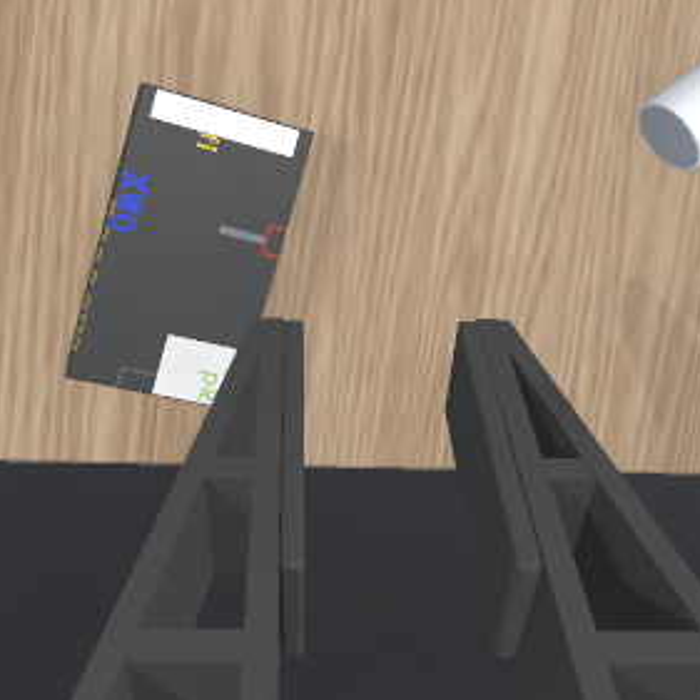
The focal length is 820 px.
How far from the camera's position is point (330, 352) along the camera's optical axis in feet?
1.082

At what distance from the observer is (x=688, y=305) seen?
1.220 feet

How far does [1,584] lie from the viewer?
542 mm

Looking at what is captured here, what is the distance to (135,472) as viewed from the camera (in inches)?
28.67

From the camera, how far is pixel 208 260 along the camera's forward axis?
27.8 cm

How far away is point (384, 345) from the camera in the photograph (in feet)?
1.101

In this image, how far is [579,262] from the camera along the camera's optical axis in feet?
1.150

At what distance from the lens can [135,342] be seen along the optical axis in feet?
0.915

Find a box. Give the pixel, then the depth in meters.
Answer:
[185,245], 0.274 meters

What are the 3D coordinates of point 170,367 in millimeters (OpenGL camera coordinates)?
(-63, -5, -285)
